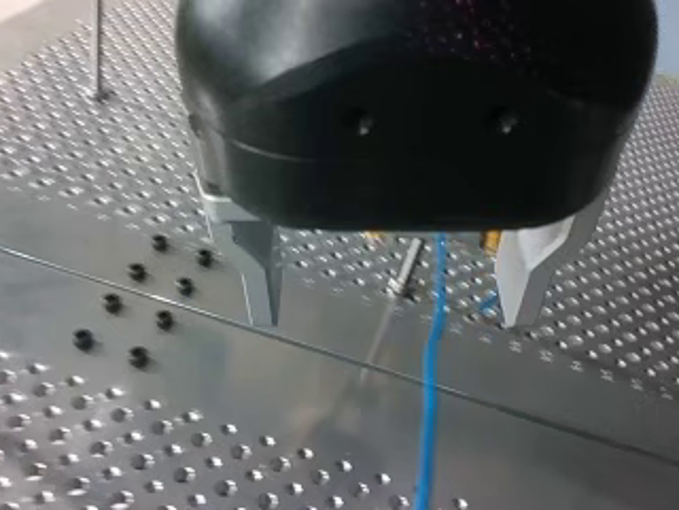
Point (172, 268) appears at a camera distance of 0.399 meters.
The z-distance from the camera to point (200, 228) is 0.436 meters.
The depth gap between point (480, 296) and the farther point (675, 194) is 0.185 meters.
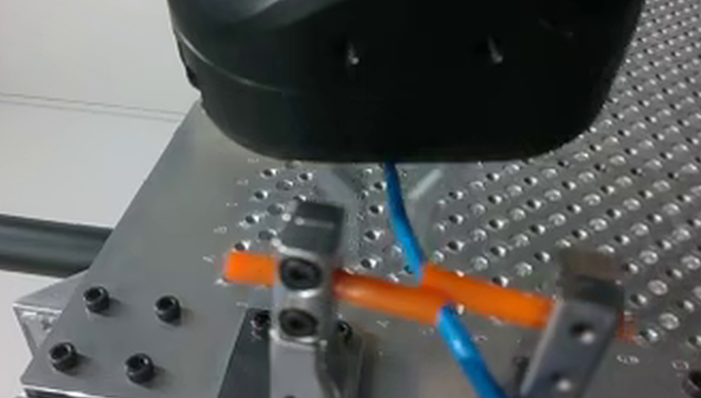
Point (84, 58) appears at a camera distance of 1.518 meters.
The z-distance from the camera to point (201, 270) is 0.290 meters.
The depth gap between point (689, 296) and the farther point (33, 223) is 0.050 meters.
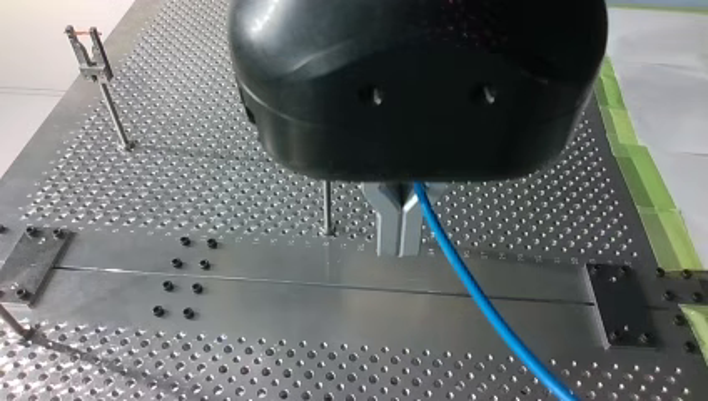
Point (206, 55) appears at a camera distance of 0.831 meters.
The z-distance from the camera to the plain post near (328, 208) is 0.569 meters.
The depth gap between point (638, 381) and the farther point (45, 233) is 0.089 meters.
